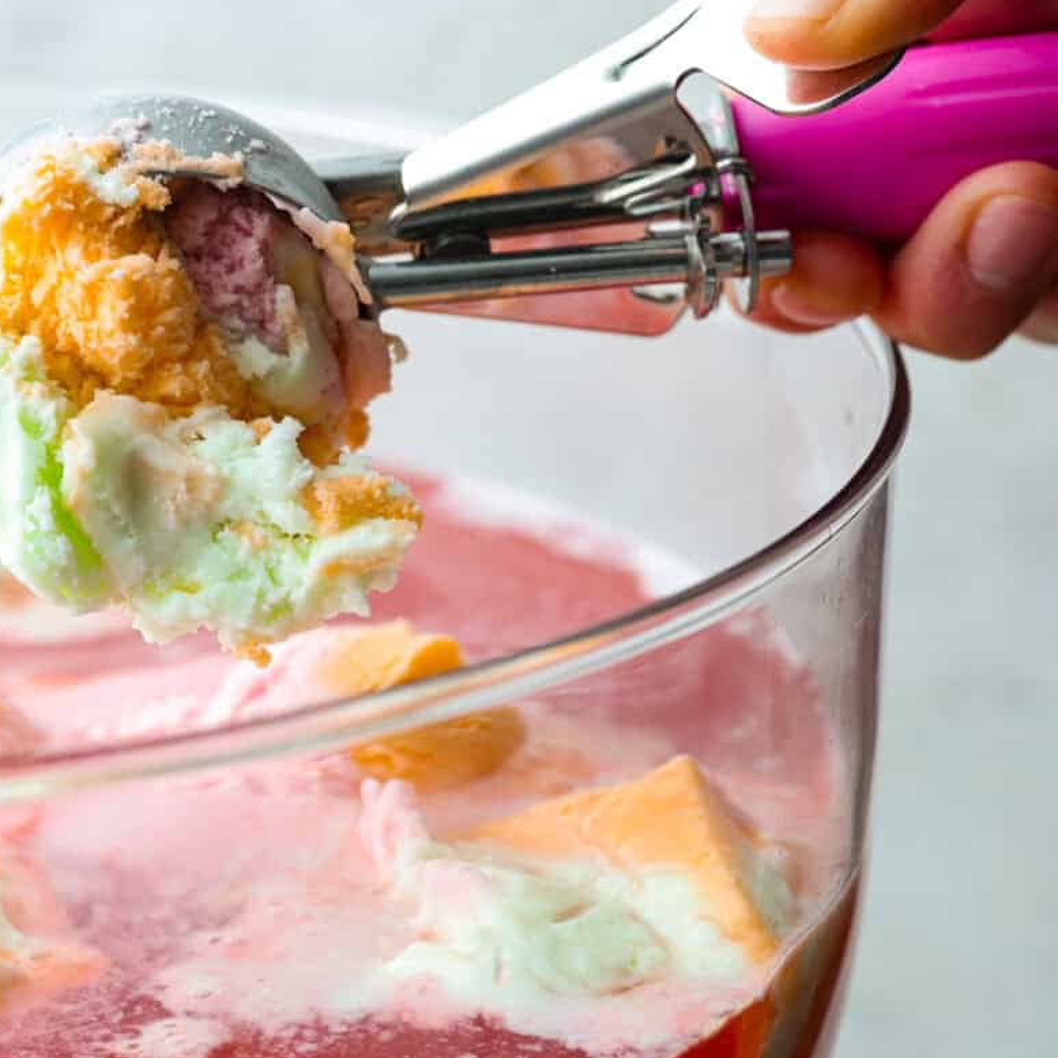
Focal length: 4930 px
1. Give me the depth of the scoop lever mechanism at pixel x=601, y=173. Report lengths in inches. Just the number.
24
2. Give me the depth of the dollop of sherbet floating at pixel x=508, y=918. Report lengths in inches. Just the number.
22
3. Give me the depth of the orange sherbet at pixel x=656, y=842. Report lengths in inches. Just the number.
23
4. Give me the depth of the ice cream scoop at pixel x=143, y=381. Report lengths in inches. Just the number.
22
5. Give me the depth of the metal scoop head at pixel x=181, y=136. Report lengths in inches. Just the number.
23
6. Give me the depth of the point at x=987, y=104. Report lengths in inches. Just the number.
24
